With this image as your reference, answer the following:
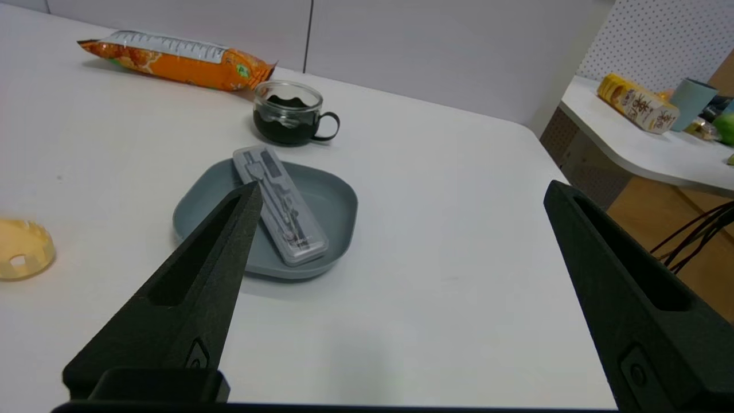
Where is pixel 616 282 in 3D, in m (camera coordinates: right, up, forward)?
(0.053, -0.016, 0.080)

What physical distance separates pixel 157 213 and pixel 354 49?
0.413 m

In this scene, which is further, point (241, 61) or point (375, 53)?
point (375, 53)

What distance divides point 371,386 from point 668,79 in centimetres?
130.4

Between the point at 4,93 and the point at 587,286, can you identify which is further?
the point at 4,93

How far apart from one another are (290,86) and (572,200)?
39.4 cm

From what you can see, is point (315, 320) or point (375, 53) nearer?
point (315, 320)

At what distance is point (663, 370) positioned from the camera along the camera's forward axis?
0.216ft

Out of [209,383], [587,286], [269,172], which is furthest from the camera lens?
[269,172]

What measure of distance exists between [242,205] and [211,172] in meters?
0.241

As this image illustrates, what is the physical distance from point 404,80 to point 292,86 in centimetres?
24.0

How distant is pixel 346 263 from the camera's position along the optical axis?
30.0 centimetres

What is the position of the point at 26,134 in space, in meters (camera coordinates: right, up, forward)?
(-0.316, 0.068, 0.339)

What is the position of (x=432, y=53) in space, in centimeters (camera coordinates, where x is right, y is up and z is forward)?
(9.8, 24.6, 58.5)

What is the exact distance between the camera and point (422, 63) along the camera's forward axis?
0.595 metres

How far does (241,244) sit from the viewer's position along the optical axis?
0.100 meters

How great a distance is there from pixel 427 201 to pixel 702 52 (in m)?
1.144

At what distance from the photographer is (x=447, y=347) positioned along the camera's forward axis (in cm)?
25.8

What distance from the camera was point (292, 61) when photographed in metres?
0.604

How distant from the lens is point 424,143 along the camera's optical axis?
19.90 inches

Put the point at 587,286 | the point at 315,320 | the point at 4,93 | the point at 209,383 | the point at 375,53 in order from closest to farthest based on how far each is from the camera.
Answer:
the point at 209,383 → the point at 587,286 → the point at 315,320 → the point at 4,93 → the point at 375,53

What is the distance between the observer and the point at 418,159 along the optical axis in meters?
0.463

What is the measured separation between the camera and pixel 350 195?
339 millimetres
